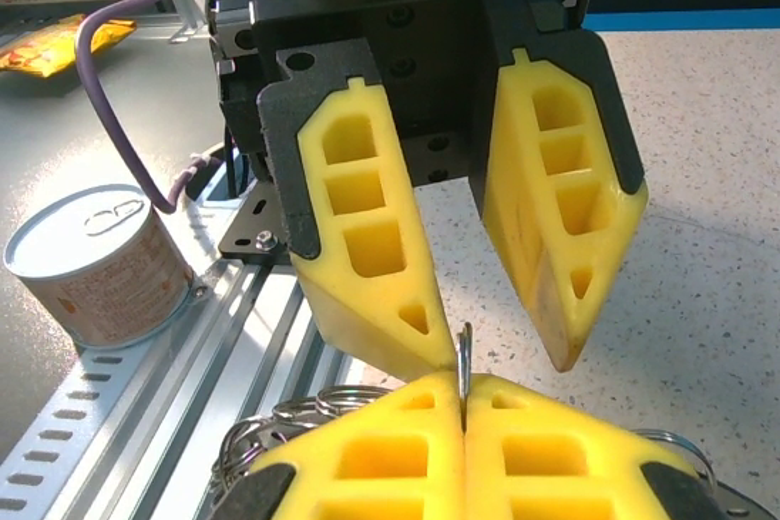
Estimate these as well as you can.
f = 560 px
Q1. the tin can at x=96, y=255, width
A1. about 3.7 in

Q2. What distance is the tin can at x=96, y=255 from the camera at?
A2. about 11.2 in

